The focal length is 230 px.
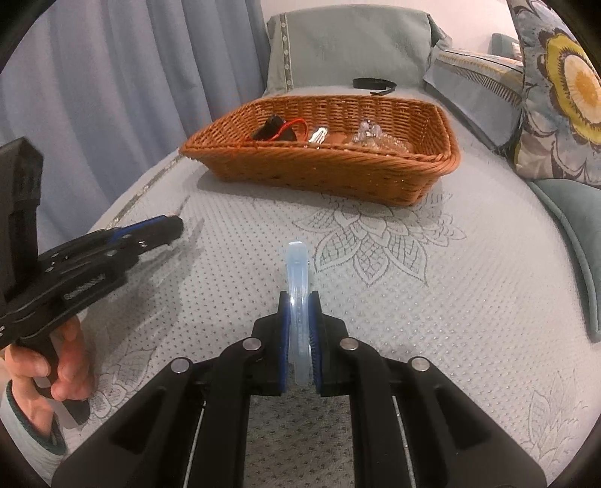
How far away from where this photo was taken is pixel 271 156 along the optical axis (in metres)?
0.177

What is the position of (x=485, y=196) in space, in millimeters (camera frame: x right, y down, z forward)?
(214, -55, 198)

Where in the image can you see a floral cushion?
(564,94)

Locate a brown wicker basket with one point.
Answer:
[319, 169]

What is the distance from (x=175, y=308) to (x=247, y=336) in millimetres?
67

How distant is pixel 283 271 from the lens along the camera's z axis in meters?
0.166

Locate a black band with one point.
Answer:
(372, 83)

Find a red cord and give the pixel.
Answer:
(302, 121)

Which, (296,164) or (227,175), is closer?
(296,164)

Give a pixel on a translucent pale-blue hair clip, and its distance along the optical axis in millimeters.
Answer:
(297, 255), 149 millimeters

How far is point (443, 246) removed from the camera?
158 mm

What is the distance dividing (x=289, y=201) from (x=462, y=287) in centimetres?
17.1

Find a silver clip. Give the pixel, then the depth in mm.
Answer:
(319, 135), 236 mm

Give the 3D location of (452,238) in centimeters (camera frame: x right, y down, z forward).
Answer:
(12.7, -0.4, 16.2)

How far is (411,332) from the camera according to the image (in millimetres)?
119

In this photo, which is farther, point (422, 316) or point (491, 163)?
point (491, 163)

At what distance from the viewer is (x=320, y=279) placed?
0.510ft

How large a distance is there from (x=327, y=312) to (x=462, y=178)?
235 mm

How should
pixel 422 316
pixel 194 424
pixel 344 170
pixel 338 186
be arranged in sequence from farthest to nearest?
pixel 338 186, pixel 344 170, pixel 422 316, pixel 194 424

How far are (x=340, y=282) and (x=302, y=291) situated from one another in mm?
32

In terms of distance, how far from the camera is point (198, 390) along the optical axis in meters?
0.062

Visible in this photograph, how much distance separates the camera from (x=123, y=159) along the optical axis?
436 mm

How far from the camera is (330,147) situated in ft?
0.519
